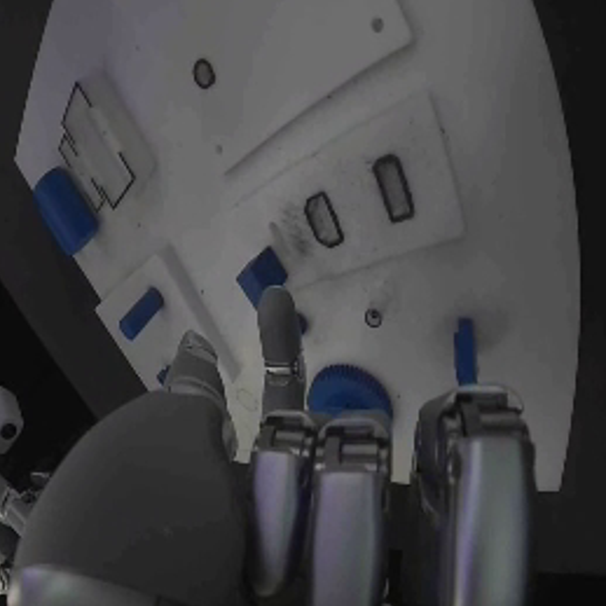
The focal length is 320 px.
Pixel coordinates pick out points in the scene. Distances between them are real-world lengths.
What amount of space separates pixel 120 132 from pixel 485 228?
0.199m

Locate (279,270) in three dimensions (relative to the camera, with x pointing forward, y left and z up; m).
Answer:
(0.173, 0.012, 0.014)

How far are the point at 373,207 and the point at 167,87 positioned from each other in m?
0.120

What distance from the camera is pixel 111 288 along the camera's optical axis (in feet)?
0.887

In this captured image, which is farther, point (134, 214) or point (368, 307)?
point (134, 214)

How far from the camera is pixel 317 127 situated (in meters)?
0.143

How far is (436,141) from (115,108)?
0.580 ft

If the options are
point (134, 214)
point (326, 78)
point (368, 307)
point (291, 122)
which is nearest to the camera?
point (326, 78)

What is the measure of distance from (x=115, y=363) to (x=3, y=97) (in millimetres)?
289

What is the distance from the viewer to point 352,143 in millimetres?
134

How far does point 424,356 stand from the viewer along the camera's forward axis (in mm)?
173

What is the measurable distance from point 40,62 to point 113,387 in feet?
1.158

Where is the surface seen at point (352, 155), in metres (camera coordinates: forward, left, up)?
(0.136, -0.022, 0.051)

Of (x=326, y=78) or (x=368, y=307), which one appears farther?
(x=368, y=307)

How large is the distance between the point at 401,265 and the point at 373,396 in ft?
0.219

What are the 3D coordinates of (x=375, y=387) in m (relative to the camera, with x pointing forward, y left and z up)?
(0.190, -0.045, -0.039)

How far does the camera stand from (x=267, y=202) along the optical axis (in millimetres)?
163

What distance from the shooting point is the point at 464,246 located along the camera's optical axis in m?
0.139

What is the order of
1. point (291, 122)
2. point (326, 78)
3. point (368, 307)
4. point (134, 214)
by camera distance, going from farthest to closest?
1. point (134, 214)
2. point (368, 307)
3. point (291, 122)
4. point (326, 78)

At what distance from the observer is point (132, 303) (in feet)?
0.808

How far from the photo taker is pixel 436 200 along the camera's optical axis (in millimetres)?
130

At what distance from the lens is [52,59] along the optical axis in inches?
6.54

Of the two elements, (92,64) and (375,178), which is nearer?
(375,178)
